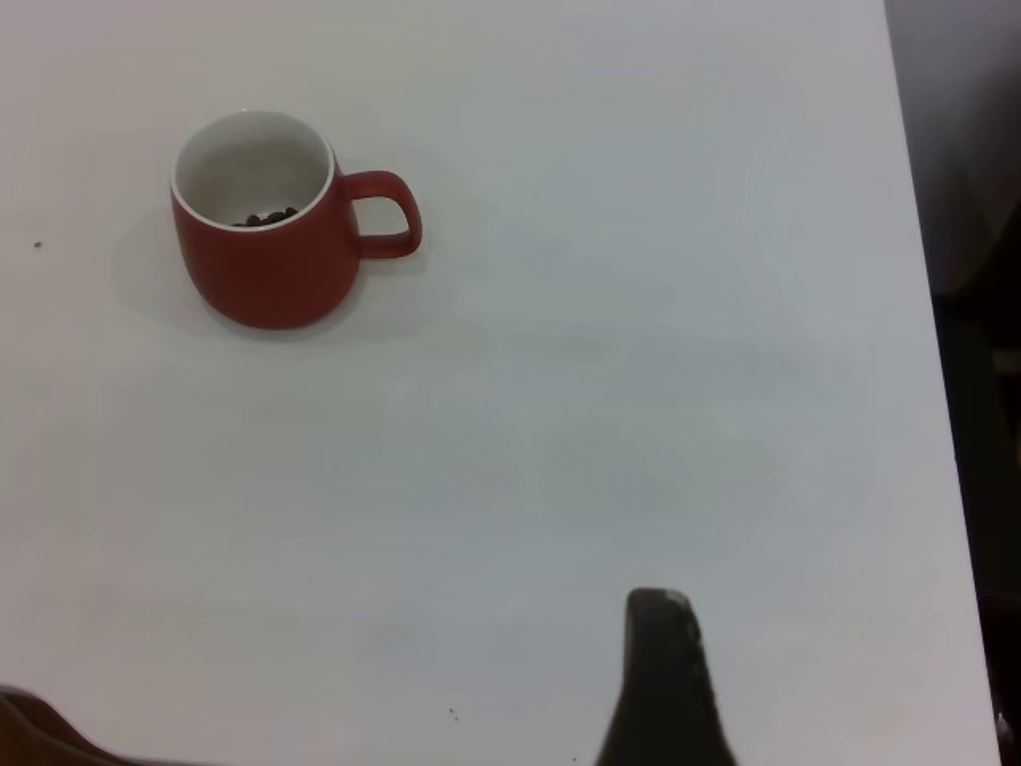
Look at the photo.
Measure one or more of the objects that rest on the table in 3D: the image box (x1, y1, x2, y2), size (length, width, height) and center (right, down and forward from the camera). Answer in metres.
- red mug: [171, 110, 423, 329], [0.111, 0.087, 0.086], [-0.112, -0.078, 0.510] m

